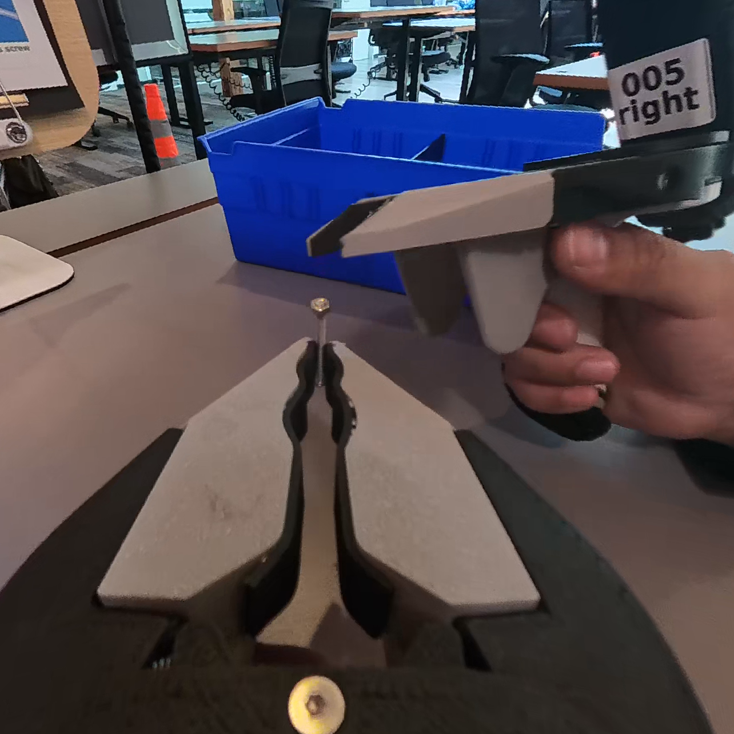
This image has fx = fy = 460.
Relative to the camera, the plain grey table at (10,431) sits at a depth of 236 mm.
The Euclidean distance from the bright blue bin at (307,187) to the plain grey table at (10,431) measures 251 mm.
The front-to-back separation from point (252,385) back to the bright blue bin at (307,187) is 235 mm.
